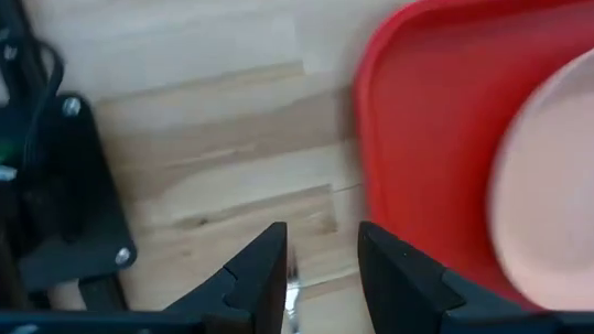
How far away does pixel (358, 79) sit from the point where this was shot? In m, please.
0.261 meters.
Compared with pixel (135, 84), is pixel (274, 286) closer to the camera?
Yes.
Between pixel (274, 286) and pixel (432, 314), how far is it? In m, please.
0.031 meters.
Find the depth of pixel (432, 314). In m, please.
0.061 meters.
